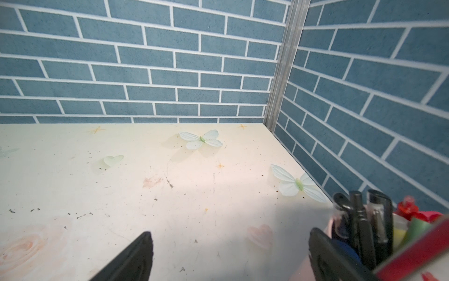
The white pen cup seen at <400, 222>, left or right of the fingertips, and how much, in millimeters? Right 132 mm
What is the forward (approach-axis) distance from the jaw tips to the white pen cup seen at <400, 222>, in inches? 0.8 in
